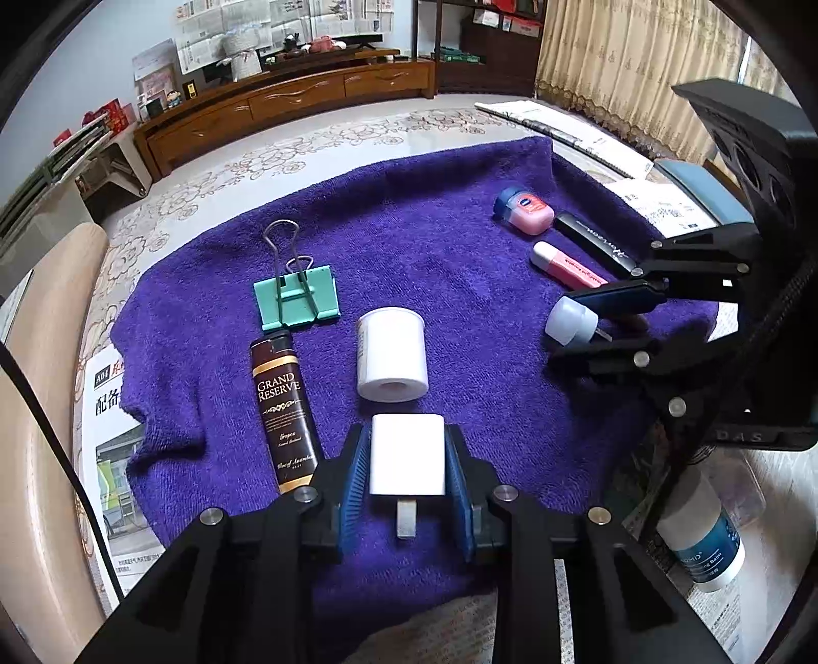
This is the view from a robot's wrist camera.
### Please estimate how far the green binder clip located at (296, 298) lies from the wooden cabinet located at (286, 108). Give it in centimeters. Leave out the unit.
187.5

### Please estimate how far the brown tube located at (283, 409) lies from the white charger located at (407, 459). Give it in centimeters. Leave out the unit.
5.9

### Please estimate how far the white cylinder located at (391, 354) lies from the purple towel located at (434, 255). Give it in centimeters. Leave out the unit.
9.0

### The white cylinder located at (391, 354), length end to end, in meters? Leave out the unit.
0.039

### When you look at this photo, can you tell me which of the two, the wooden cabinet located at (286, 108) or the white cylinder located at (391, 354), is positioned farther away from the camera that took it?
wooden cabinet

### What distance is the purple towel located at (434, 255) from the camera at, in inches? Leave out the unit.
7.2

